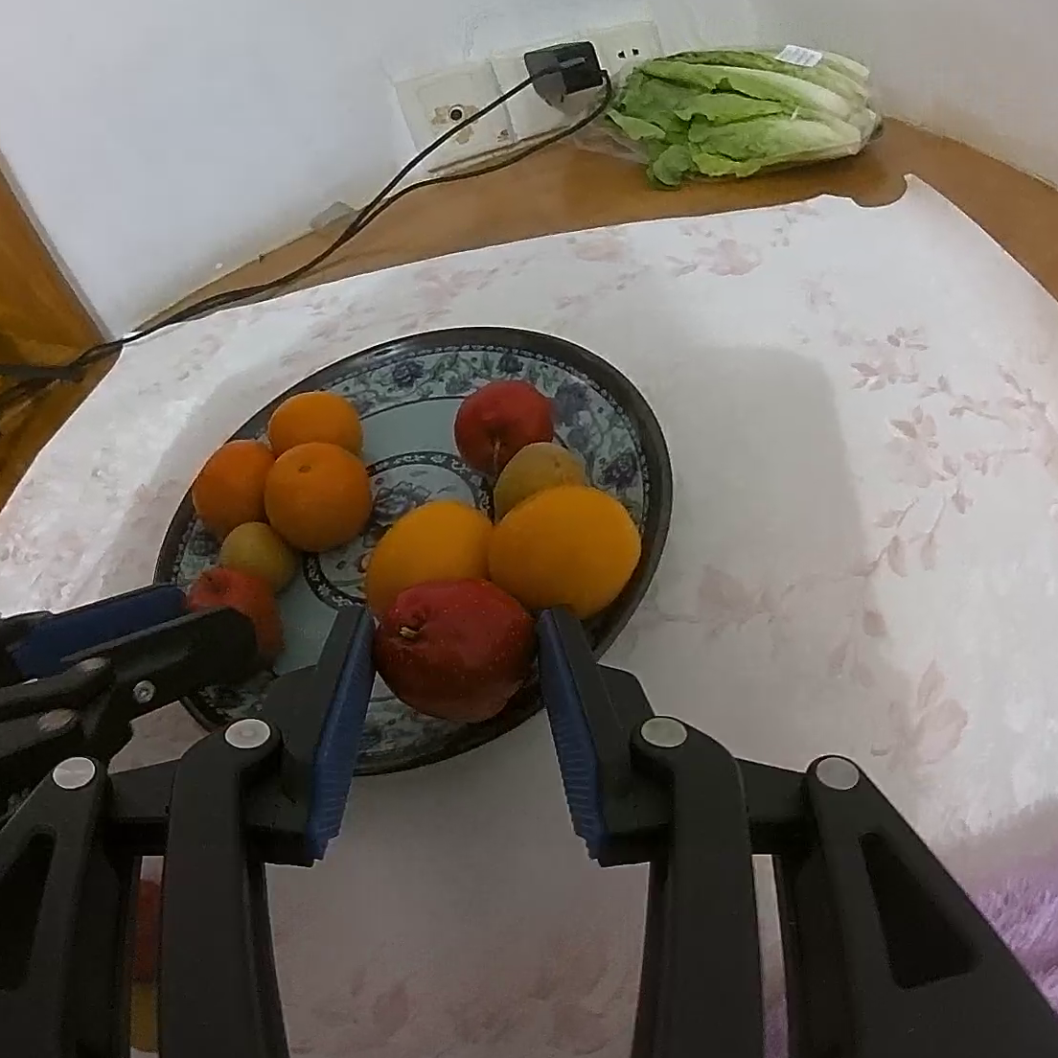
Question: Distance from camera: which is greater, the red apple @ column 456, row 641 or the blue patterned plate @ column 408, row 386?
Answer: the blue patterned plate

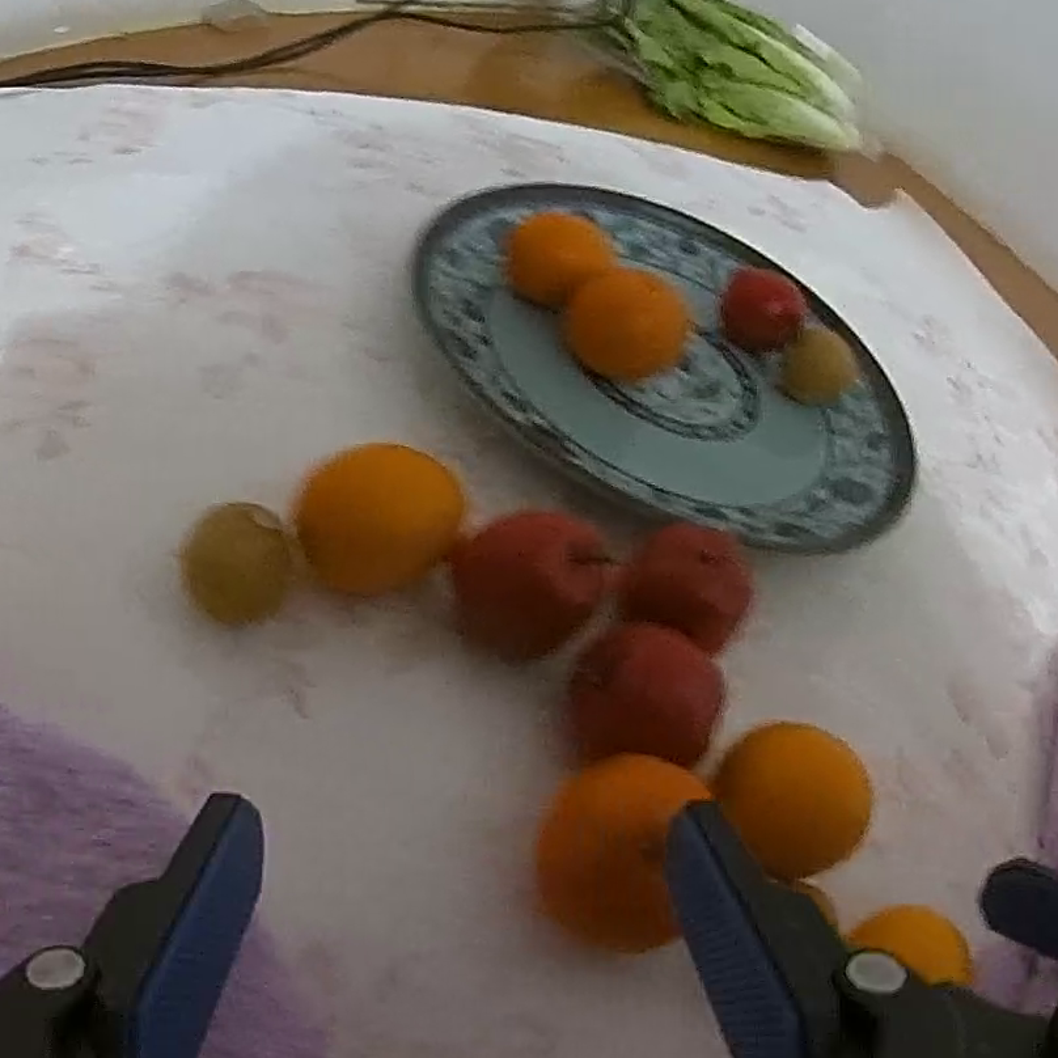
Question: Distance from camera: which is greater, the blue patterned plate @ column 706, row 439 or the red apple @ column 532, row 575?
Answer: the blue patterned plate

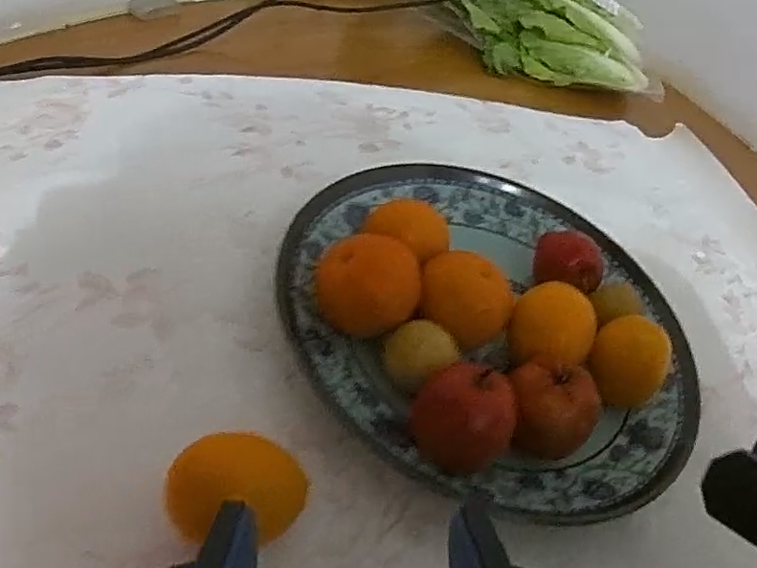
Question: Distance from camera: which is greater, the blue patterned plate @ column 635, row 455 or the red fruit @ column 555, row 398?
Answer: the blue patterned plate

